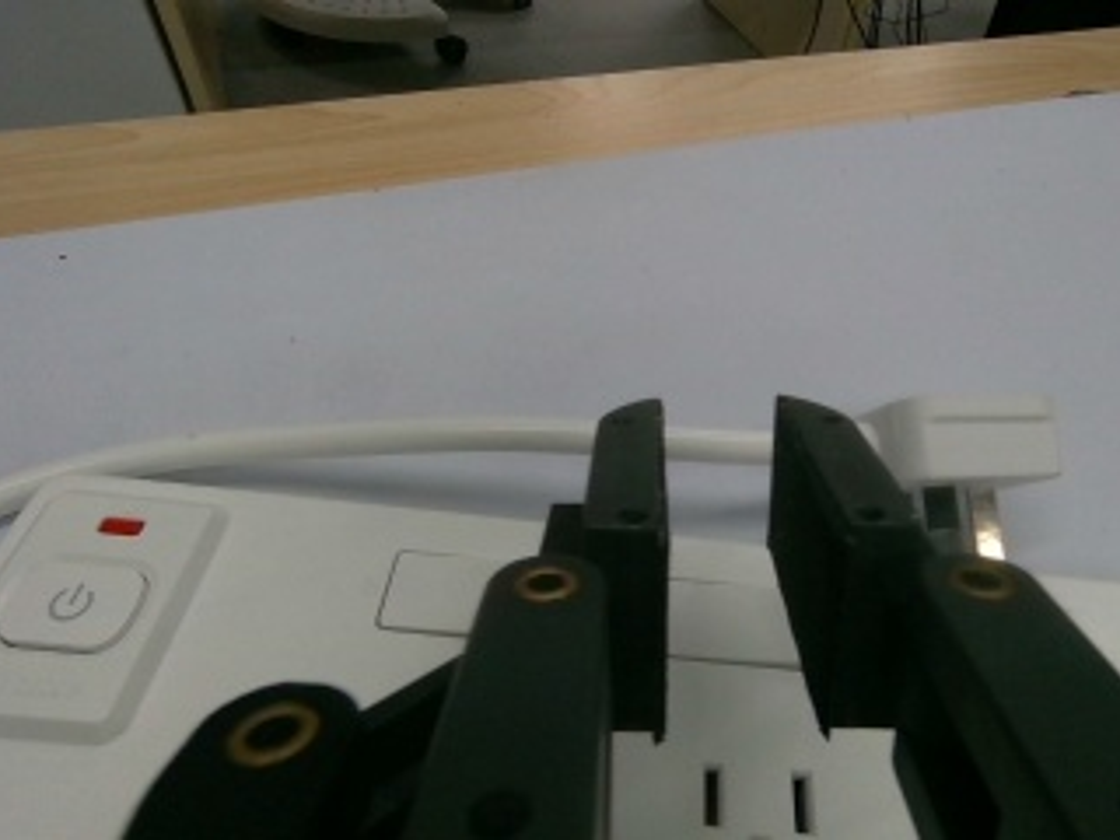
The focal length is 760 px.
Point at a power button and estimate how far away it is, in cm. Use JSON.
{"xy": [75, 600], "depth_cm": 11.1}
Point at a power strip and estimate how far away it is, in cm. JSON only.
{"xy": [267, 586], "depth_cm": 11.9}
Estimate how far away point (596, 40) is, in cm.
166.2
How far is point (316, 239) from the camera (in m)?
0.21
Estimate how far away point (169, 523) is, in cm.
12.2
